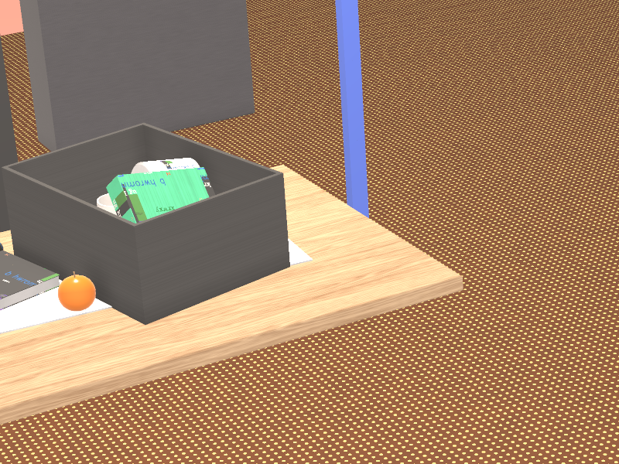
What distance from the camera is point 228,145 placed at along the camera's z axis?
225.33 inches

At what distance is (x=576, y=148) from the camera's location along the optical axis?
5.474m

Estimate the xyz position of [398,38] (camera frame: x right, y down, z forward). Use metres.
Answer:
(0.378, -0.820, 6.843)

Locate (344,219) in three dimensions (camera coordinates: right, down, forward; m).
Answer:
(0.063, -0.023, 2.916)

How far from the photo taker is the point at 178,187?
2687 mm

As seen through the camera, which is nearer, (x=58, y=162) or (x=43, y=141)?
(x=58, y=162)

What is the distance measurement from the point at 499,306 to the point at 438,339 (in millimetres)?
253

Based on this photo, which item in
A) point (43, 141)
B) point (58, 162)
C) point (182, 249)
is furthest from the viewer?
point (43, 141)

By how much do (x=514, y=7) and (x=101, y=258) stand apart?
4.854 metres

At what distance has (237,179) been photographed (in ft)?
9.068

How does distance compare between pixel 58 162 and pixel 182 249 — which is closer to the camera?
pixel 182 249

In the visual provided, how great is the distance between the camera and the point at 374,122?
5.857 m

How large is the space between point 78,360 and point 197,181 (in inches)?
16.35

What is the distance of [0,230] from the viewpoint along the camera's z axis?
5.016 m

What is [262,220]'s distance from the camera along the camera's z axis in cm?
266.8

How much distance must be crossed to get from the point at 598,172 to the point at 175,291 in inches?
115.14

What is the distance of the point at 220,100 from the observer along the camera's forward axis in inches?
234.33

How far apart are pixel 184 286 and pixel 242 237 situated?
0.433 ft

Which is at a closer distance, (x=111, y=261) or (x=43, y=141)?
(x=111, y=261)

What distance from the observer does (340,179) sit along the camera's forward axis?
17.556ft

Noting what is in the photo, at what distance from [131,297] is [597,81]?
3.878 meters

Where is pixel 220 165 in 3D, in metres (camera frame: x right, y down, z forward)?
(-0.153, -0.114, 2.792)

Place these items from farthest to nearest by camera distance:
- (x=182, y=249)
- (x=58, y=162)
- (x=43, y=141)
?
(x=43, y=141)
(x=58, y=162)
(x=182, y=249)
